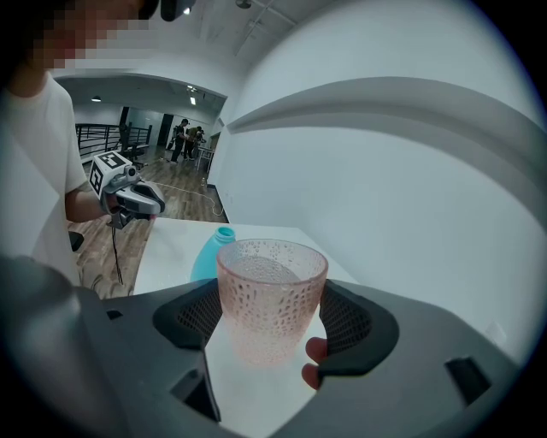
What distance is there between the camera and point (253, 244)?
0.346 feet

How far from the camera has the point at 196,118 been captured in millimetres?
3769

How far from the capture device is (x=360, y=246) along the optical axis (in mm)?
444

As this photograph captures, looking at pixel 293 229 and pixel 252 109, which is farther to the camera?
pixel 252 109

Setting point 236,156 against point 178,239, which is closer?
point 178,239

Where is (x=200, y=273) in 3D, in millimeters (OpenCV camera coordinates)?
(-99, 78, 159)

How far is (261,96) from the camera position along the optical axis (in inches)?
40.60

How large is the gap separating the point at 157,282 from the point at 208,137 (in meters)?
5.669

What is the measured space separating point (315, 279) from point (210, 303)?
0.218 ft

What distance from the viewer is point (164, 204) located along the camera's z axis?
0.214 m

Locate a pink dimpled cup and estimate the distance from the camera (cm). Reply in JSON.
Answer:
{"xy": [273, 295], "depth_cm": 6.0}

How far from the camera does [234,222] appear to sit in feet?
5.181

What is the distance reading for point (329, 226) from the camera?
56.9 cm

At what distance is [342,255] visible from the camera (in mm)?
501

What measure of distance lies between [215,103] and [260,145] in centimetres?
469.5

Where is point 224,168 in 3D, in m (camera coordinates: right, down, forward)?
(-0.965, -0.979, 2.462)

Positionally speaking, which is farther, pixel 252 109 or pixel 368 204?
pixel 252 109

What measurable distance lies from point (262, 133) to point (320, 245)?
1.271 meters
